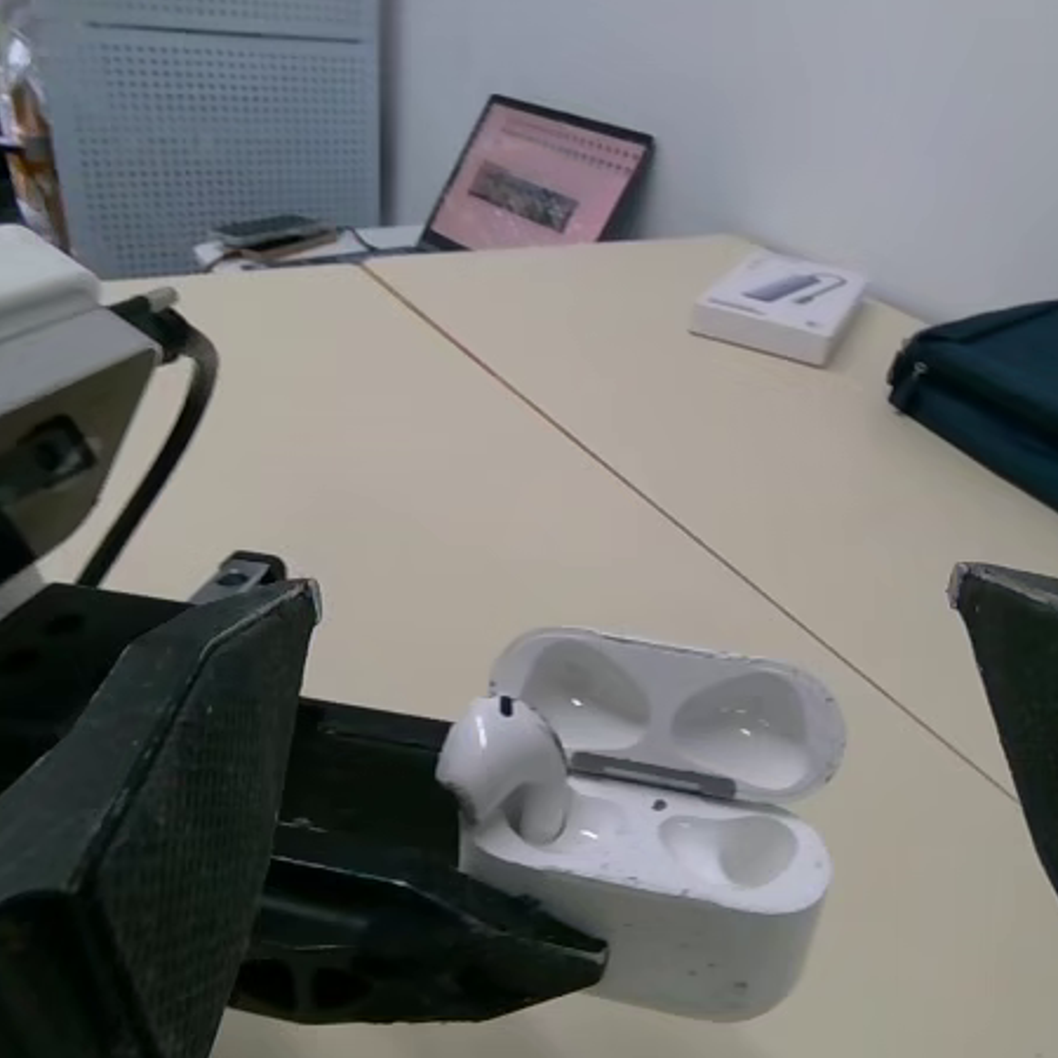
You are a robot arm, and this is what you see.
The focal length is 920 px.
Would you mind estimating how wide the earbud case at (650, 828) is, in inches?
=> Probably around 2.0 in.
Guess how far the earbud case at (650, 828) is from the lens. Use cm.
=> The depth is 12.1 cm.
